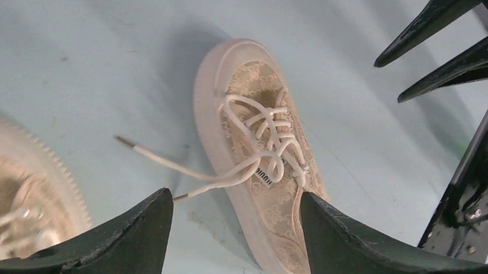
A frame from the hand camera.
Q1. How far laterally do the gripper fingers have to travel to be aligned with the shoe at (13, 208), in millimeters?
A1. 149mm to the left.

Q2. Along the gripper's pointing direction, how far is the fingertip plane from the shoe at (13, 208), in millimeters?
A2. Approximately 22mm.

